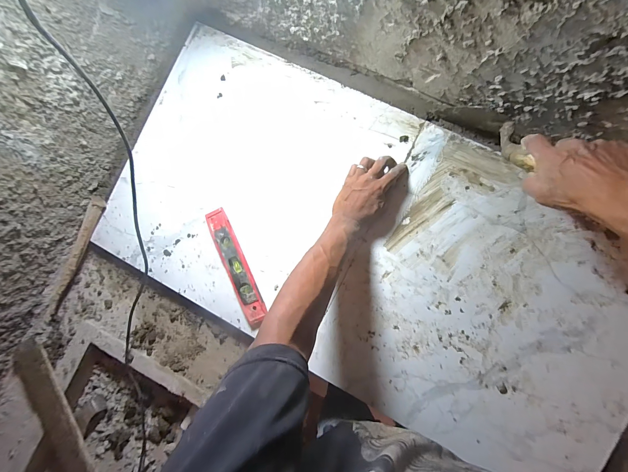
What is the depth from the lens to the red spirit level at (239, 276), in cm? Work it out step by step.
Opposite edges: (212, 211), (260, 324)
Real size across the view ≈ 23.1 cm
Size in the image = sqrt((260 - 212)^2 + (324 - 211)^2) = 123 px
Focal length ≈ 270 px
Depth = focal length * real size / size in the image = 270 * 23.1 / 123 = 50.7 cm
